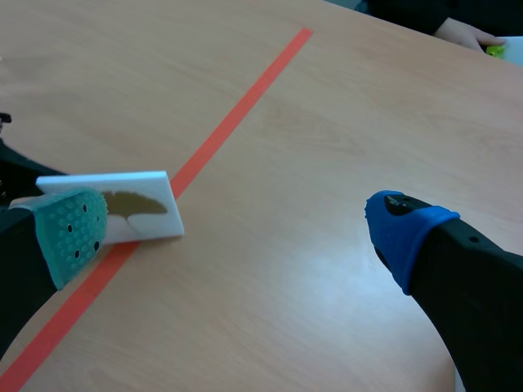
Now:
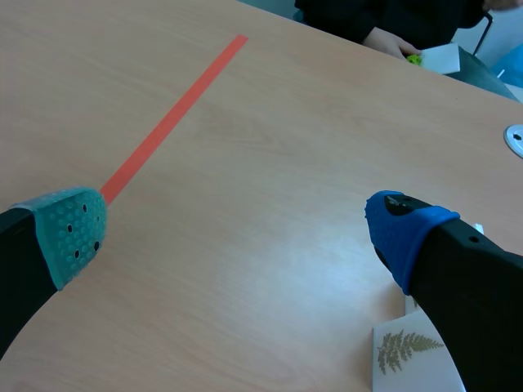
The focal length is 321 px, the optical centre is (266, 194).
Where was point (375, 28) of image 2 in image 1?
[449, 19]
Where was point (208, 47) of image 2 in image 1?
[273, 41]
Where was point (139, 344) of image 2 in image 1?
[206, 341]
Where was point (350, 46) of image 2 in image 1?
[423, 38]
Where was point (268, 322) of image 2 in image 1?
[337, 330]
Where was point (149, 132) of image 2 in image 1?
[216, 127]
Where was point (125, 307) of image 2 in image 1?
[192, 303]
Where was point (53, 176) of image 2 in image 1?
[124, 168]
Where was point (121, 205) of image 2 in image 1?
[188, 199]
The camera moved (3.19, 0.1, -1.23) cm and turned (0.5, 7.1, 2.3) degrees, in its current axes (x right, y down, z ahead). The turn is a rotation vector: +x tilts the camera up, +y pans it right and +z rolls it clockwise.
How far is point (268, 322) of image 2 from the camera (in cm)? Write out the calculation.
Same point in image 1: (337, 330)
Lens distortion: small
Corrected for the turn = (337, 330) rotated by (-0.5, -7.1, -2.3) degrees = (302, 328)
Parallax in x = 302 − 268 = 34 px
Pixels from centre = 302 − 266 = 36 px
Depth = (focal length × move right − pixels from centre × move ahead) / parallax = (321 × 3.19 − 36 × (-1.23)) / 34 = (1023.99 − (-44.28)) / 34 = 1068.27 / 34 = 31.4 cm
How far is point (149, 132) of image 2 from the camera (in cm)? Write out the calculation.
Same point in image 1: (216, 127)
Lens distortion: small
Corrected for the turn = (216, 127) rotated by (-0.5, -7.1, -2.3) degrees = (172, 131)
Parallax in x = 172 − 149 = 23 px
Pixels from centre = 172 − 266 = -94 px
Depth = (focal length × move right − pixels from centre × move ahead) / parallax = (321 × 3.19 − (-94) × (-1.23)) / 23 = (1023.99 − 115.62) / 23 = 908.37 / 23 = 39.5 cm
